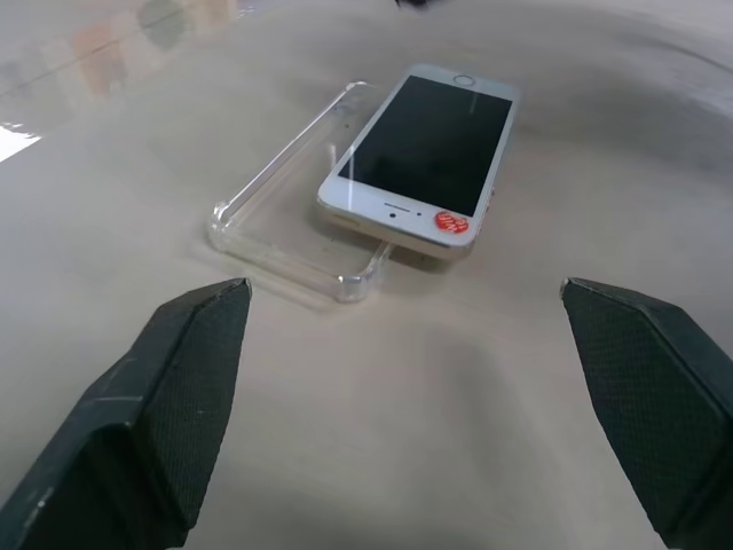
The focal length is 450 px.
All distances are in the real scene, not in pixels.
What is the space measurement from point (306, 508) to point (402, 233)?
8.3cm

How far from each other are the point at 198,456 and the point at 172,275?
0.075 m

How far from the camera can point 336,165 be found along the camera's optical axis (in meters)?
0.163

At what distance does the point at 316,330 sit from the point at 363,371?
1.8cm

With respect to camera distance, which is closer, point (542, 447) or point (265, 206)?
point (542, 447)

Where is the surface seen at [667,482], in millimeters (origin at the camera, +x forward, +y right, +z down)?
(66, 44, 30)

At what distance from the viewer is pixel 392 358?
0.122 meters

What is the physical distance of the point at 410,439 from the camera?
10.8cm

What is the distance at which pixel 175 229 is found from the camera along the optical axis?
0.146m

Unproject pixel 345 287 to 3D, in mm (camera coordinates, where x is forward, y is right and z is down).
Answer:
(137, -6, 3)

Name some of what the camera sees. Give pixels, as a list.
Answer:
- thin clear plastic phone case (286, 219)
- slim white smartphone (418, 154)

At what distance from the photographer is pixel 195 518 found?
69 millimetres

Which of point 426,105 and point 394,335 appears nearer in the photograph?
point 394,335

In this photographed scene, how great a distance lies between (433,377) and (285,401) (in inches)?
1.52

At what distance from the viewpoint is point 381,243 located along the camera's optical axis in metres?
0.152

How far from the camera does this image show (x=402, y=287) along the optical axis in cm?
14.1

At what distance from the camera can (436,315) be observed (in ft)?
0.438

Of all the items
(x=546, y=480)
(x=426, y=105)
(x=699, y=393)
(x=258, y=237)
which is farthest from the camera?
(x=426, y=105)
